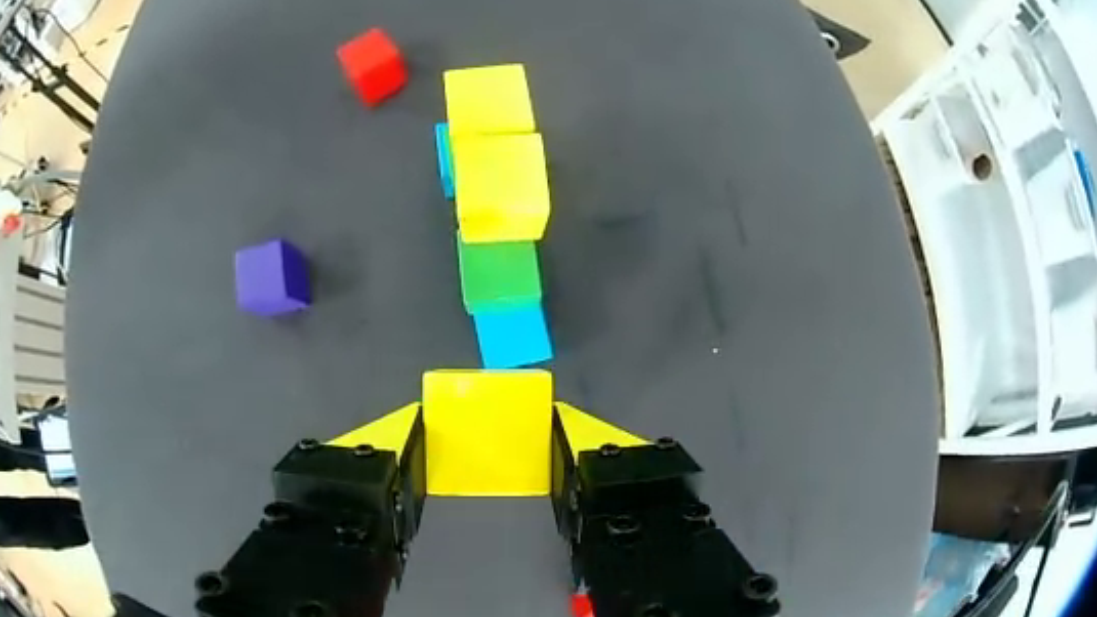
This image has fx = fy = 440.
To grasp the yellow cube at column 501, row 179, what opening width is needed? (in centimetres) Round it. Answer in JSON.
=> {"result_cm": 3}
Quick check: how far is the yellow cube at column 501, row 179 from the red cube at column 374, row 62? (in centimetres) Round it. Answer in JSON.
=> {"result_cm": 14}
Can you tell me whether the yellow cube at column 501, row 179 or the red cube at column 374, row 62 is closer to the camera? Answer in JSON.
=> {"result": "yellow cube"}
